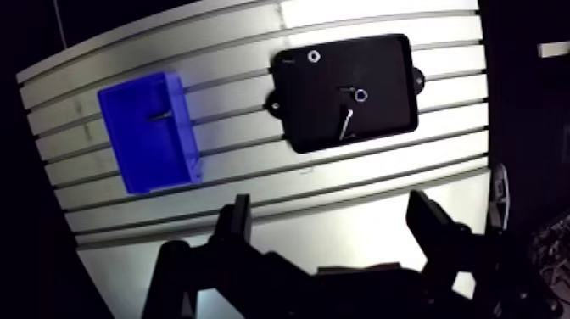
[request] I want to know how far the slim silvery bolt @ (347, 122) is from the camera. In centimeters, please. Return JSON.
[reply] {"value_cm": 46.2}
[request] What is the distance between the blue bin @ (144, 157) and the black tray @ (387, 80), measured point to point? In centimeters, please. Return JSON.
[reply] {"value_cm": 38.9}
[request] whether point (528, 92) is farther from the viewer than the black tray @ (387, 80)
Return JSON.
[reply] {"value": true}
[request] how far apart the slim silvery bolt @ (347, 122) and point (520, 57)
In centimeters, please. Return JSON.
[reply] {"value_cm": 156.7}
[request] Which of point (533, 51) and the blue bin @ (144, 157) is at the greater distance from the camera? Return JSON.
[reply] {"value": "point (533, 51)"}
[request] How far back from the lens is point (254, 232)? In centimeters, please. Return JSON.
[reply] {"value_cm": 52.5}
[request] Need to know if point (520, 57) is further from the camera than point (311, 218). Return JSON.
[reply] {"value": true}
